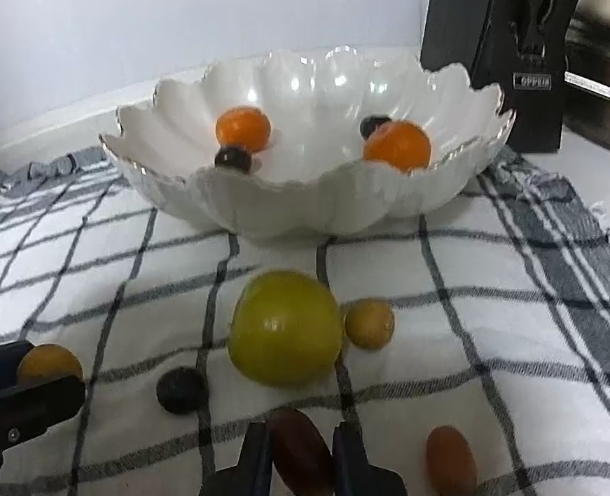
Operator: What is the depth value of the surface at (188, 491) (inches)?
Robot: Looks like 5.5 in.
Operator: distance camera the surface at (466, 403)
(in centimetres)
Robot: The camera is 16.0 cm from the surface at (466, 403).
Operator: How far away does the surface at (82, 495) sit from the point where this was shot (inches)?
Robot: Somewhere near 5.4 in.
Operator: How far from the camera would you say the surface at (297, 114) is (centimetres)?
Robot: Roughly 39.6 cm.
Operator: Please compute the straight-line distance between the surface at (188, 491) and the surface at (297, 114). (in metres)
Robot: Roughly 0.338 m in a straight line.
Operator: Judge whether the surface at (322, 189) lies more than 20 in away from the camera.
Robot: no
